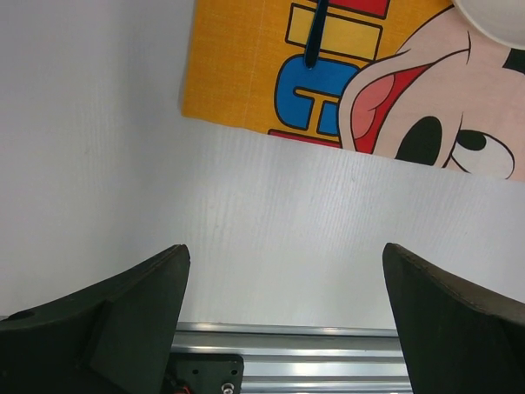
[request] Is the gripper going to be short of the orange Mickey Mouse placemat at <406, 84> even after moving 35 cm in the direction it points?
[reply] No
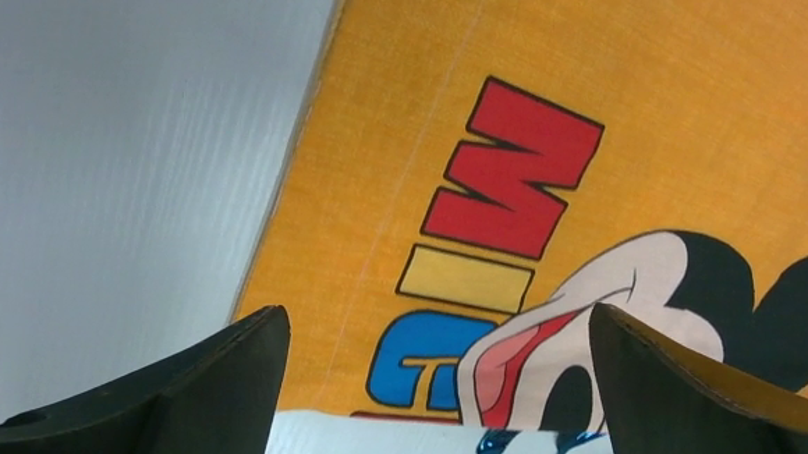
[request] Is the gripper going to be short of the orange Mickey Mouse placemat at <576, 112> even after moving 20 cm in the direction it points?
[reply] No
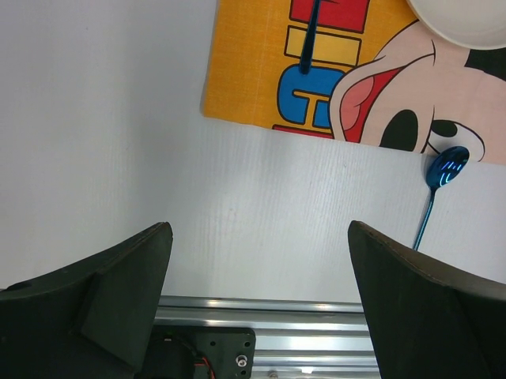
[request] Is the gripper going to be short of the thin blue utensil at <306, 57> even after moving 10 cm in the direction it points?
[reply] Yes
